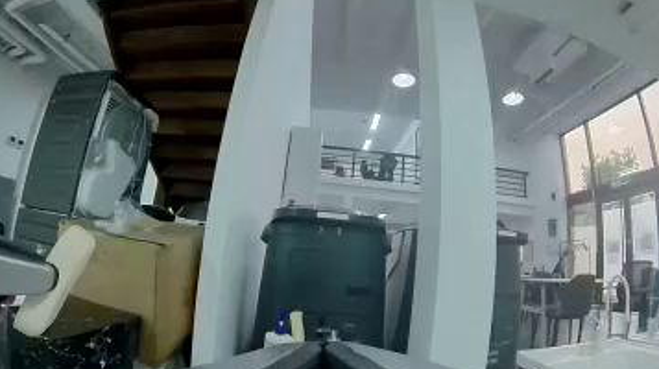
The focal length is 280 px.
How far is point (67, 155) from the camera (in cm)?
122.1
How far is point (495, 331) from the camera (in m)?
1.159
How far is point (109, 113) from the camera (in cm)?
136.7
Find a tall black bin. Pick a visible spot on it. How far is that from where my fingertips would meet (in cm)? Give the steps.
Where the fingertips would meet: at (306, 340), depth ≈ 10.7 cm
Tall black bin: at (323, 261), depth ≈ 116.8 cm
Forward = object depth - fingertip depth = 116.8 - 10.7 = 106.1 cm
Right of the fingertips ≈ 0.8 cm
Down from the fingertips ≈ 16.8 cm
Straight-line distance = sqrt(forward^2 + right^2 + down^2) = sqrt(106.1^2 + 0.8^2 + 16.8^2) = 107.4 cm
